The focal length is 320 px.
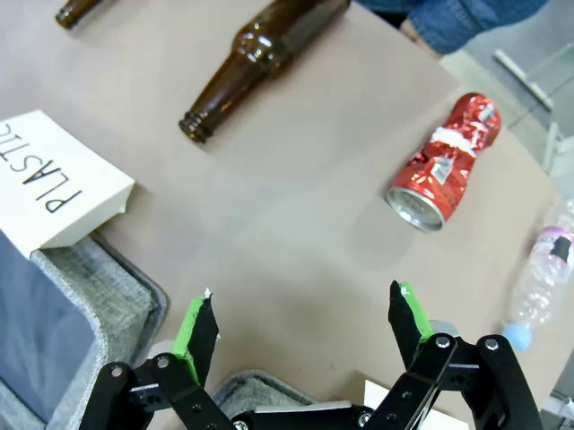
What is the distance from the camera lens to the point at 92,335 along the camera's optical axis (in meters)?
0.221

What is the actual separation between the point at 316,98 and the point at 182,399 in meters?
0.251

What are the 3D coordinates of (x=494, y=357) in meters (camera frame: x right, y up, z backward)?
(0.064, -0.042, -0.081)

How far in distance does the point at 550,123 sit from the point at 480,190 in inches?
78.29

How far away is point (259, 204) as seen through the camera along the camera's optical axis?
0.254 meters

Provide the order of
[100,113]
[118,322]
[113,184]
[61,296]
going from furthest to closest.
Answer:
[100,113]
[61,296]
[113,184]
[118,322]

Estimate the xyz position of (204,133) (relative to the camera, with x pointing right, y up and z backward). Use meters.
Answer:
(-0.060, 0.063, -0.227)

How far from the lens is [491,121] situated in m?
0.237

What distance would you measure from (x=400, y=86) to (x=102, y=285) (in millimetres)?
297

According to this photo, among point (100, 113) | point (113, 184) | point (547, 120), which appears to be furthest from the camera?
point (547, 120)

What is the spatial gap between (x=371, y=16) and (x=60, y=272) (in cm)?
35.0

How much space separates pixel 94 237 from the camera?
0.762ft

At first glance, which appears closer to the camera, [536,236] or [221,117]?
[221,117]

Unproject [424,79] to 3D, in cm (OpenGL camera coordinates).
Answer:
(13.7, 14.2, -28.6)

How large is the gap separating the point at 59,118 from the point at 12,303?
0.174 m

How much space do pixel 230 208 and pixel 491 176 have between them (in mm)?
254

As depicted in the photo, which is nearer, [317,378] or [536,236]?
[317,378]

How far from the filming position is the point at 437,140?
0.798 feet

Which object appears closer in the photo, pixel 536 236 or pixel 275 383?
pixel 275 383

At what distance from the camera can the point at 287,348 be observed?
24.6cm

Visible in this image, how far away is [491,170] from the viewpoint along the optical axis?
0.286m

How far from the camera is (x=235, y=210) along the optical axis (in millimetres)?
252

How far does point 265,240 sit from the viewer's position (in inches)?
9.93
